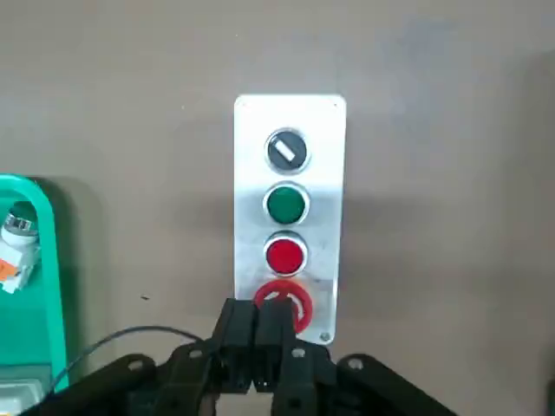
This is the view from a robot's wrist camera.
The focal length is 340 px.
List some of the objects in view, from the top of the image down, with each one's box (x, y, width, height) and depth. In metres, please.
silver button control panel: [234, 94, 112, 250], 0.204 m
green plastic bin: [0, 174, 67, 203], 0.331 m

